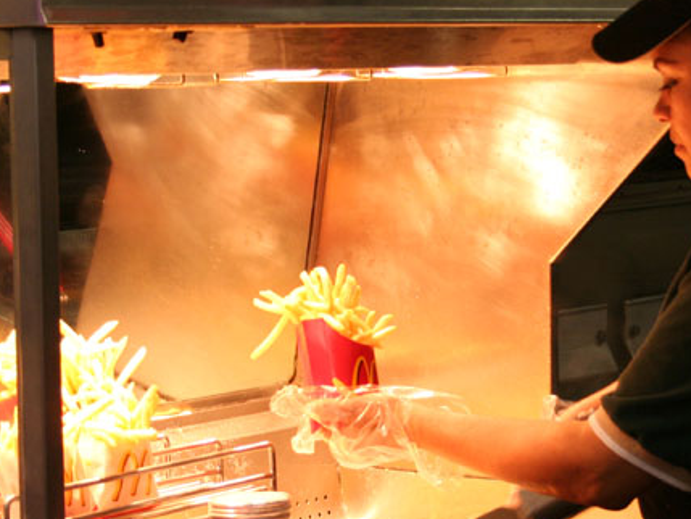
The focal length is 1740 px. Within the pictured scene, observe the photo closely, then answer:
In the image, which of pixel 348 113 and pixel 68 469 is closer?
pixel 68 469

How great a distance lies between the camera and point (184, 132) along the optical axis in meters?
2.74

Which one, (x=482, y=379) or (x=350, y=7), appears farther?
(x=482, y=379)

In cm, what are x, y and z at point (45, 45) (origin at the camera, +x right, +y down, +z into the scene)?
(-30, -22, 178)

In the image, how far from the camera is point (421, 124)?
2.84 meters

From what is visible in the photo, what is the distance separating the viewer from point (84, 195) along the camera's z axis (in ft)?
8.54

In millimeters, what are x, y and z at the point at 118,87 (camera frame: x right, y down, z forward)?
(-336, -254, 2587)

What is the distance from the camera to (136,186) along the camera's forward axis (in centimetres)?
267

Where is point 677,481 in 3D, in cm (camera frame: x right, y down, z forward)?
(34, 23, 178)

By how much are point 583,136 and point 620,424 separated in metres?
0.99

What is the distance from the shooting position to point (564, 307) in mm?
2746

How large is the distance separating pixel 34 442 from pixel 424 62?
2.74ft

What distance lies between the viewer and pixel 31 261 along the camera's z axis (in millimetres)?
1810

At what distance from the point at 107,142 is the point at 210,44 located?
24.1 inches

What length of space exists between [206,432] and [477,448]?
0.83 m

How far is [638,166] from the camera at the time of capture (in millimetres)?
2673

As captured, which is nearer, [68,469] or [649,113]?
[68,469]

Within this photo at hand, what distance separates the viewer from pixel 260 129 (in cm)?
283

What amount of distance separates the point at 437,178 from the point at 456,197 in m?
0.05

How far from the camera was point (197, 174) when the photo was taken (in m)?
2.78

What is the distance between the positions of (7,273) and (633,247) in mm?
1302
